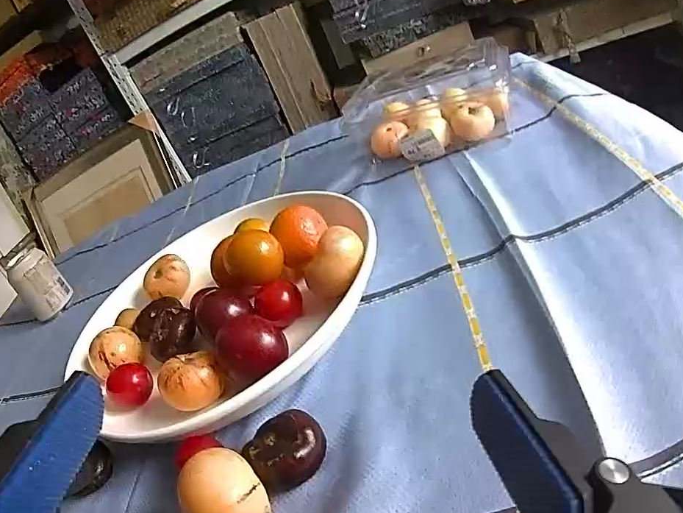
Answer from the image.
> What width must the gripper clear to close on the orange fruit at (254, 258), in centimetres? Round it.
Approximately 4 cm.
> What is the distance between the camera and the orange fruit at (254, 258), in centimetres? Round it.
The camera is 29 cm from the orange fruit at (254, 258).
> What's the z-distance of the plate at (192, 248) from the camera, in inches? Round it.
Estimated at 17 in.
